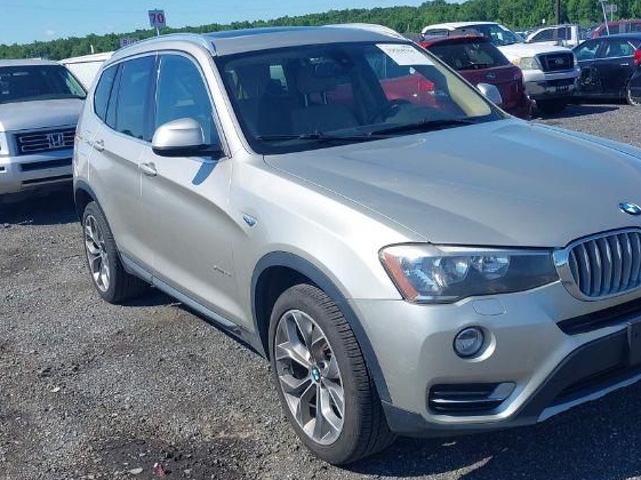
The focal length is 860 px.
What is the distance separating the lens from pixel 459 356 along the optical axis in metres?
3.17

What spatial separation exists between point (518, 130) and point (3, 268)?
5519mm

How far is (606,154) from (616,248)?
3.06 feet

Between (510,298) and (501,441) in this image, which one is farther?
(501,441)

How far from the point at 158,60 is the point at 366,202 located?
7.86 ft

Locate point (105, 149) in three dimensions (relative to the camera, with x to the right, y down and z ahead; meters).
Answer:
(-1.43, -0.60, 5.82)

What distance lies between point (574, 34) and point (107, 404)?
97.6 ft

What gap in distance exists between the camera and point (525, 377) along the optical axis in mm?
3196

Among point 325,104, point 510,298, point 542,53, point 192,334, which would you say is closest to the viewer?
point 510,298

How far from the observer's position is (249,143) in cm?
426

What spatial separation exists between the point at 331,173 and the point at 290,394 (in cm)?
104

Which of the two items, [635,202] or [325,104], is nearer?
[635,202]

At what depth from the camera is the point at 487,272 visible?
10.5 ft

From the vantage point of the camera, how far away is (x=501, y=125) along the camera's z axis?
4.80m

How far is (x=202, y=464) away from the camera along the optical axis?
13.1 ft

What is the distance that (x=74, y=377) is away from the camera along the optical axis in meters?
5.25

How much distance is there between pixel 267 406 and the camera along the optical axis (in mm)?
4548

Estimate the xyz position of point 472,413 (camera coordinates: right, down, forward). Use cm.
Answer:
(59, 67, 327)

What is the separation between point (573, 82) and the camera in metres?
17.2

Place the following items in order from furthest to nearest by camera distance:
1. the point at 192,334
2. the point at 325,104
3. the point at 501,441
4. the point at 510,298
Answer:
the point at 192,334
the point at 325,104
the point at 501,441
the point at 510,298

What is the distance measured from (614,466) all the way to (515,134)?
182 centimetres

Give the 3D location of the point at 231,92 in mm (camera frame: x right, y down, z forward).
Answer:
(-460, -764, 4510)

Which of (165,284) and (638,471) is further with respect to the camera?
(165,284)
